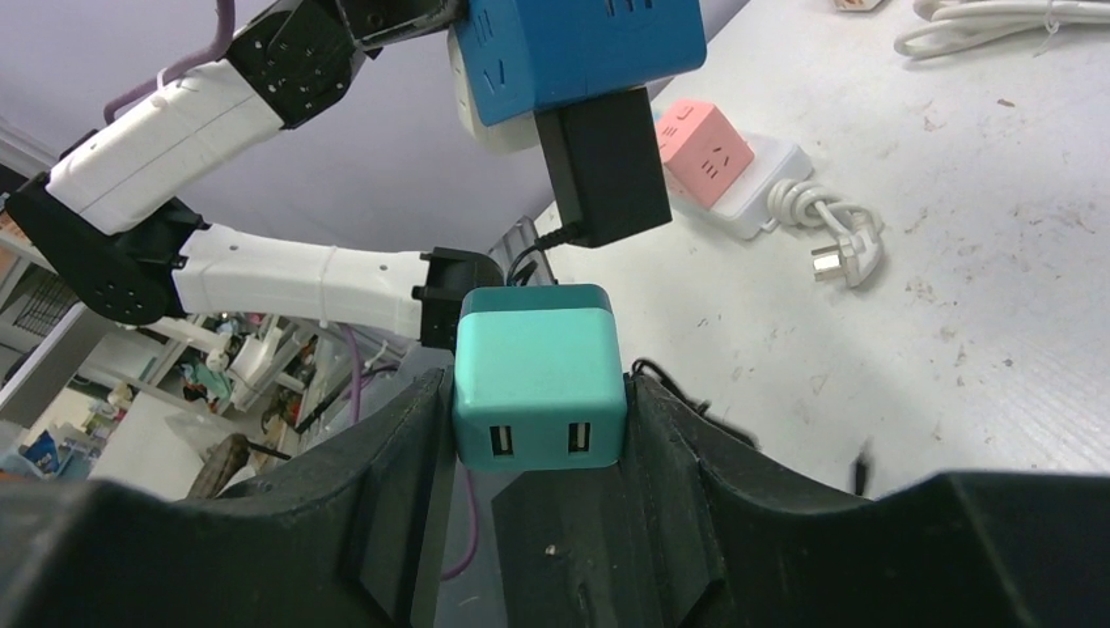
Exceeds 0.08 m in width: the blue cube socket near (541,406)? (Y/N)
N.
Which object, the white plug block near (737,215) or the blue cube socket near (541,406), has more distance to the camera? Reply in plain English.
Depth comparison of the white plug block near (737,215) and the blue cube socket near (541,406): the farther is the white plug block.
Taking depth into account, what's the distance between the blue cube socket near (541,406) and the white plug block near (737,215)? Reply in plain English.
The estimated distance from the white plug block near (737,215) to the blue cube socket near (541,406) is 36.0 cm.
